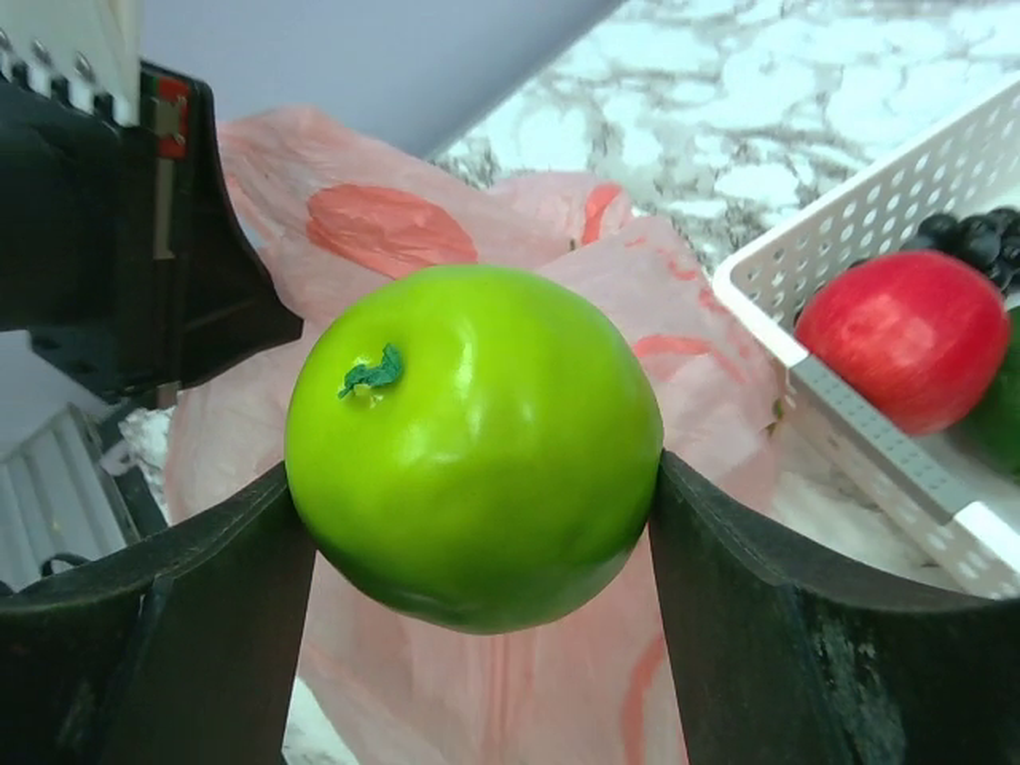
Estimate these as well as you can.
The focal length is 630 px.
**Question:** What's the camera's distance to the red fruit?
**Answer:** 23.8 centimetres

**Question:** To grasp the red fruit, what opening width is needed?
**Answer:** 6.9 centimetres

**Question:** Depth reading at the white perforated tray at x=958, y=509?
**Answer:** 21.3 centimetres

